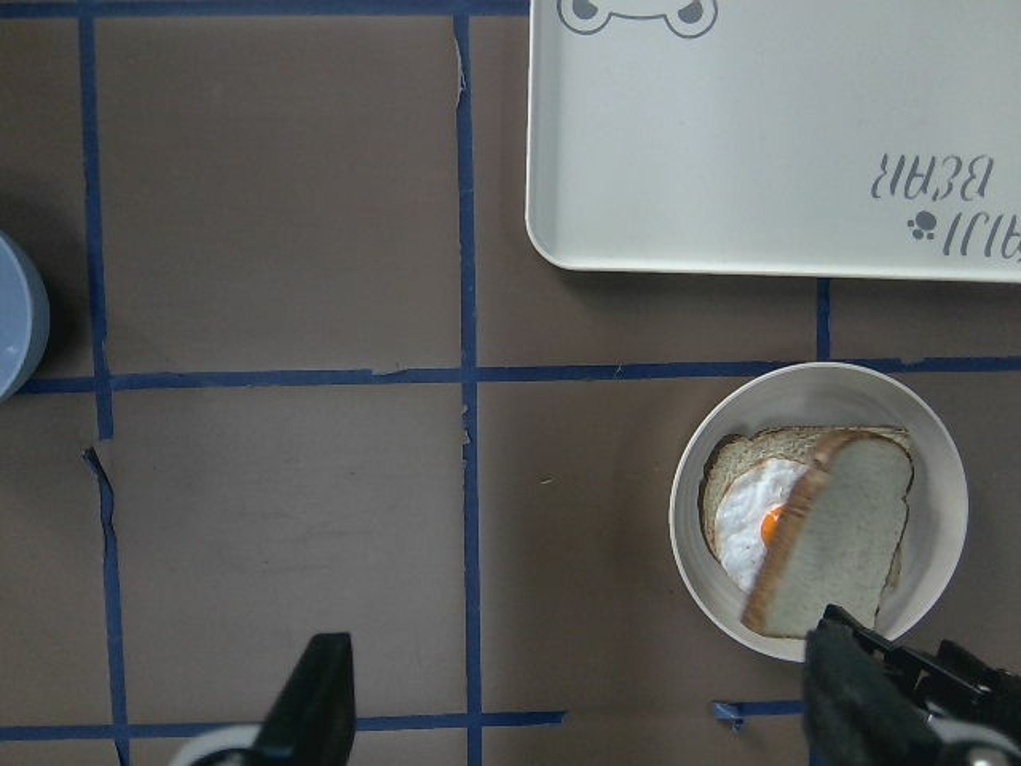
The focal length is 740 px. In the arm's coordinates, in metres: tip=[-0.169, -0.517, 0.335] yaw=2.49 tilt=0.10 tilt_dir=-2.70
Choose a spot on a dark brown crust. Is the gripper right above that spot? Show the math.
Dark brown crust: at (809, 485)
Spot straight below the gripper: (513, 460)
Error right in the image ≈ 0.185 m
Error up in the image ≈ -0.016 m
Image right, in the arm's axes = (cos(yaw), sin(yaw)) = (cos(2.49), sin(2.49)) = (-0.795, 0.606)
Image up, in the arm's axes = (-sin(yaw), cos(yaw)) = (-0.606, -0.795)
Move = error right × image right + error up × image up = 0.185 × (-0.795, 0.606) + (-0.016) × (-0.606, -0.795) = (-0.137, 0.125) m
Target = tip + move = (-0.169, -0.517) + (-0.137, 0.125) = (-0.306, -0.392) m
Length of the move = √((-0.137)² + 0.125²) = 0.185 m
Lined up (within 0.02 m)? 0.185 ≥ 0.02, so no
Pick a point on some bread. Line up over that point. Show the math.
Bread: at (831, 551)
Spot straight below the gripper: (513, 460)
Error right in the image ≈ 0.201 m
Error up in the image ≈ -0.059 m
Image right, in the arm's axes = (cos(yaw), sin(yaw)) = (cos(2.49), sin(2.49)) = (-0.795, 0.606)
Image up, in the arm's axes = (-sin(yaw), cos(yaw)) = (-0.606, -0.795)
Move = error right × image right + error up × image up = 0.201 × (-0.795, 0.606) + (-0.059) × (-0.606, -0.795) = (-0.124, 0.169) m
Target = tip + move = (-0.169, -0.517) + (-0.124, 0.169) = (-0.293, -0.348) m
Length of the move = √((-0.124)² + 0.169²) = 0.210 m
Lined up already (within 0.02 m)? 0.210 ≥ 0.02, so no
